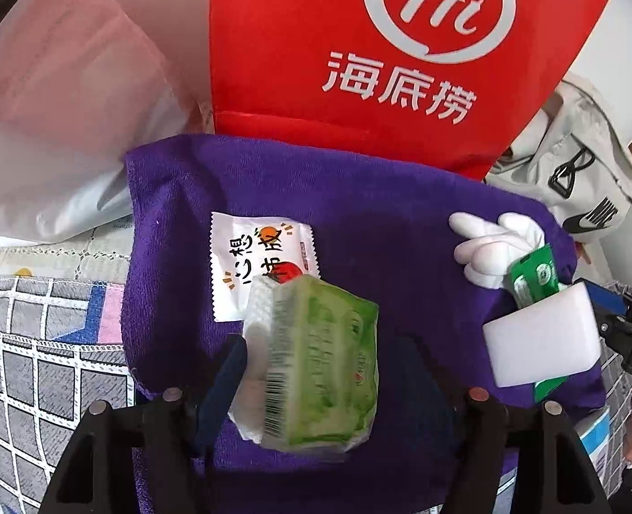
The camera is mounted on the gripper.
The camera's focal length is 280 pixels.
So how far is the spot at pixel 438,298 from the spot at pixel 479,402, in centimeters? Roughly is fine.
Somewhere around 11 centimeters.
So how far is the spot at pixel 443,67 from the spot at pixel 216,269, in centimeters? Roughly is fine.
Somewhere around 17 centimeters.
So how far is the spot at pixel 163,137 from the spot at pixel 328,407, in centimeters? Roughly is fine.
Somewhere around 17 centimeters.
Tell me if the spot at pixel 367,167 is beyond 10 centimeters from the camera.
Yes
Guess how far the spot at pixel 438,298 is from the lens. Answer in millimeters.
That's 173 millimeters.
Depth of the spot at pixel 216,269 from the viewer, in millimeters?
It's roughly 147 millimeters from the lens.
